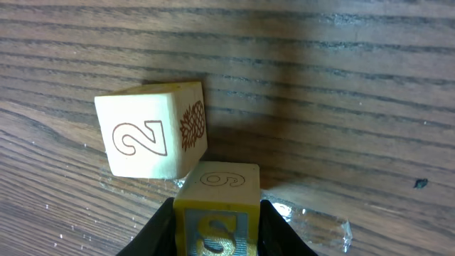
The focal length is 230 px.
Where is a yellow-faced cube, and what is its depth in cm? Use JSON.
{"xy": [217, 203], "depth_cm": 7.5}
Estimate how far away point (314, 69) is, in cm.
8.8
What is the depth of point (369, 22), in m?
0.08
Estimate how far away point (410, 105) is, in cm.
8.5
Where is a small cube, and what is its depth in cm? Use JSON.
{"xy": [152, 114], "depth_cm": 7.5}
